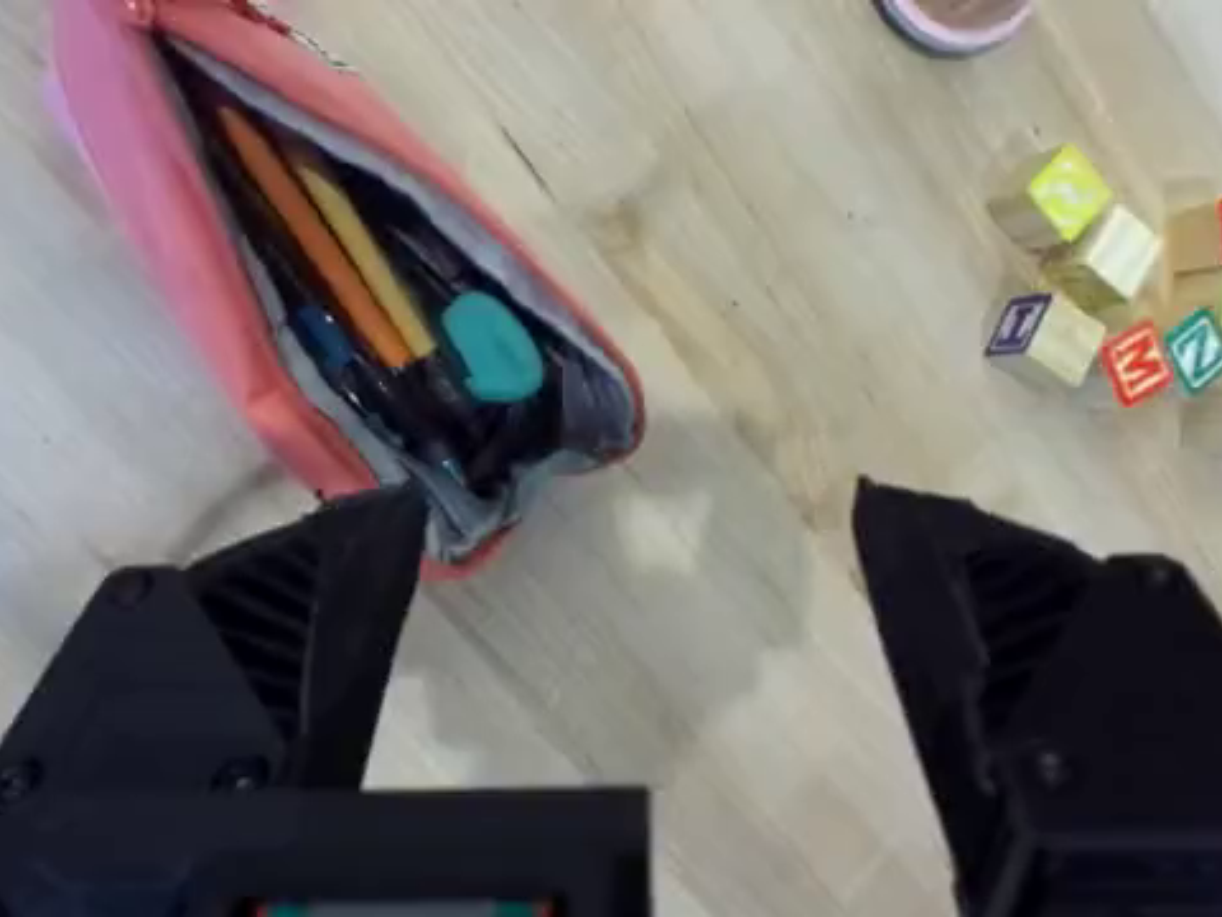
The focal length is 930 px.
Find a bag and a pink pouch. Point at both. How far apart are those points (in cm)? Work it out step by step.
Bag: at (512, 431), depth ≈ 33.6 cm
Pink pouch: at (118, 36), depth ≈ 24.2 cm
Offset in the image plane ≈ 13.6 cm
Depth offset = 33.6 - 24.2 = 9.4 cm
Total distance = √(offset in the image plane² + depth offset²) = √(13.6² + 9.4²) = 16.5 cm
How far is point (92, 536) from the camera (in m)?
0.329
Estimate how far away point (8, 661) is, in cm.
32.5
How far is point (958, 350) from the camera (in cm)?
40.8
